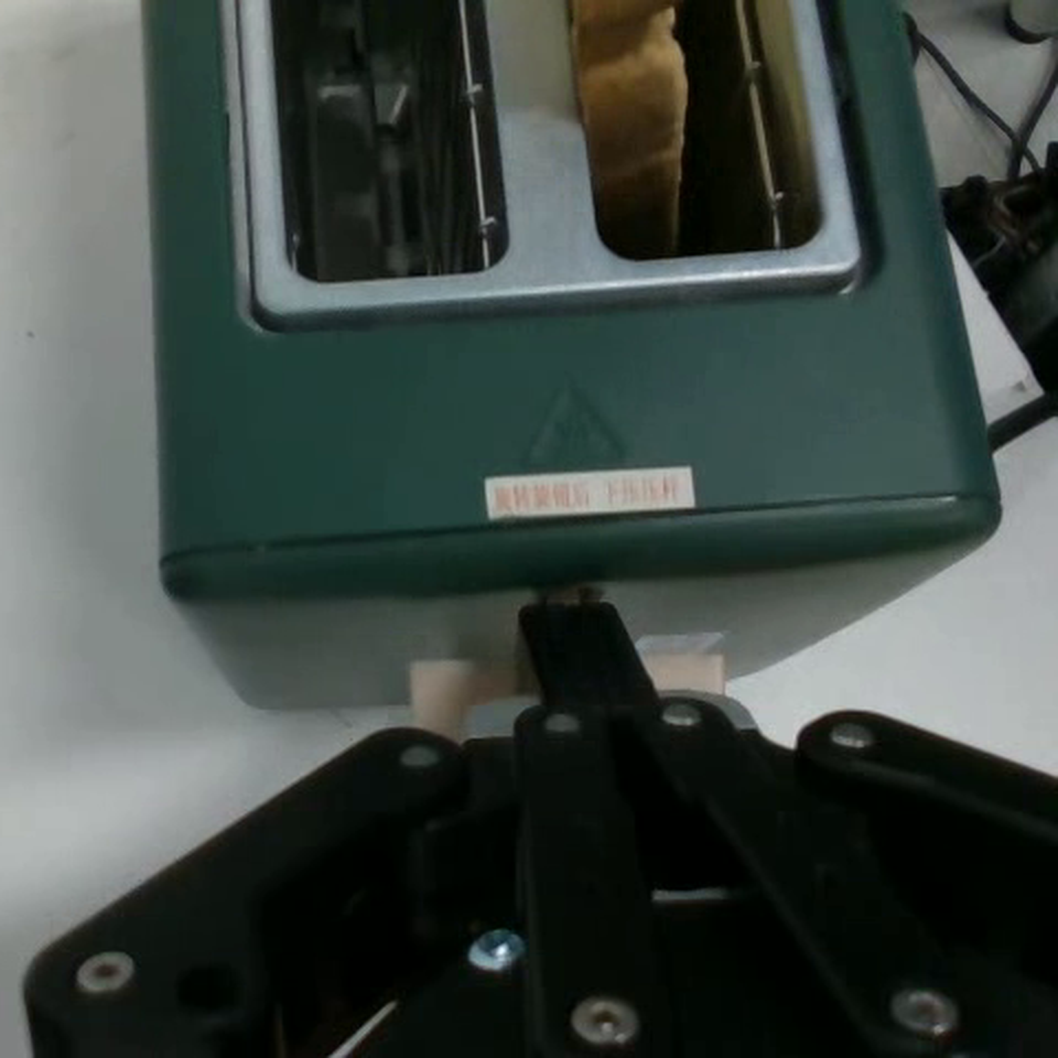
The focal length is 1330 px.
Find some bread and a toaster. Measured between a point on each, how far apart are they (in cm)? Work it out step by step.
Bread: at (627, 109), depth ≈ 20.5 cm
Toaster: at (530, 400), depth ≈ 19.7 cm
Gap across the image ≈ 4.8 cm
Depth gap = 20.5 - 19.7 = 0.8 cm
Distance = √(gap across the image² + depth gap²) = √(4.8² + 0.8²) = 4.9 cm
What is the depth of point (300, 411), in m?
0.198
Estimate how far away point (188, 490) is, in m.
0.197
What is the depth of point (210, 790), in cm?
34.0
